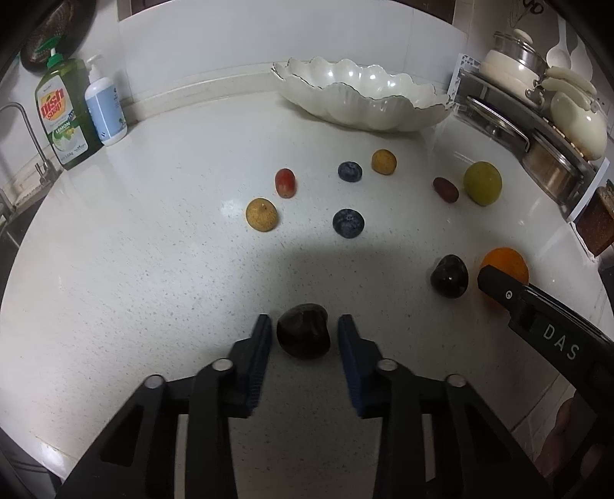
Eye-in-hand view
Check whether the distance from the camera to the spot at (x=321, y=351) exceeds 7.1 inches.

No.

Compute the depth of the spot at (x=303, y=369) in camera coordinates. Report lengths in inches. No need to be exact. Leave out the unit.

5

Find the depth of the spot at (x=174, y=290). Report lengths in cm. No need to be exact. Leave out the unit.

14

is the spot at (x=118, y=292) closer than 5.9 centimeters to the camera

No.

